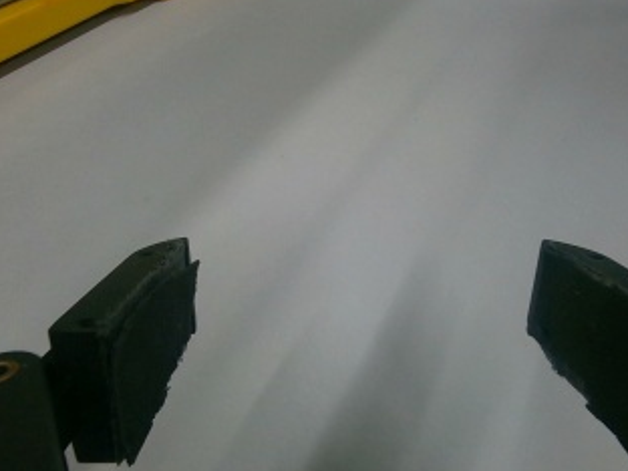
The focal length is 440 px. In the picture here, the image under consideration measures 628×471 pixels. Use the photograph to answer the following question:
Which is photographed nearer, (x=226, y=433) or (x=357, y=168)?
(x=226, y=433)

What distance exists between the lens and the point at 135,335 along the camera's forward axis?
2.93 inches

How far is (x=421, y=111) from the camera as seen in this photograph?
0.224 m

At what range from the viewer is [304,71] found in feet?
0.773

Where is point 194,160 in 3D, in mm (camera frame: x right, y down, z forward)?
(-52, -33, 193)

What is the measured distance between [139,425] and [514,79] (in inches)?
10.08

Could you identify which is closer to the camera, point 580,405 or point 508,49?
point 580,405

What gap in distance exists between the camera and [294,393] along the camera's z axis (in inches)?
5.47

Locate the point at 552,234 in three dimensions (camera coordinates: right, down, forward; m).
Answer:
(0.102, 0.000, 0.184)

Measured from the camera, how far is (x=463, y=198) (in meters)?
0.192

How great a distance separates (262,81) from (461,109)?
106 mm

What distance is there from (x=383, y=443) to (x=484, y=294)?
0.068 meters

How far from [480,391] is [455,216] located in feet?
0.242

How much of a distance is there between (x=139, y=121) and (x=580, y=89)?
0.792ft

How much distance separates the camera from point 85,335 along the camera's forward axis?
66mm

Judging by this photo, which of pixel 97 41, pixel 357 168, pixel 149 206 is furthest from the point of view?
pixel 97 41

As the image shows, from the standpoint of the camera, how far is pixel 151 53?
234 mm

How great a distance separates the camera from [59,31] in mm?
224

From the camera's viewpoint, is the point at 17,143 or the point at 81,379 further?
the point at 17,143

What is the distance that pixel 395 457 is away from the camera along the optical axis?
0.130 meters

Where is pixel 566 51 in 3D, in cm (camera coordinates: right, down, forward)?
(15.9, -11.6, 27.0)

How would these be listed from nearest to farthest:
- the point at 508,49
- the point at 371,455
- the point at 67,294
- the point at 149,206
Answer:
the point at 371,455 → the point at 67,294 → the point at 149,206 → the point at 508,49
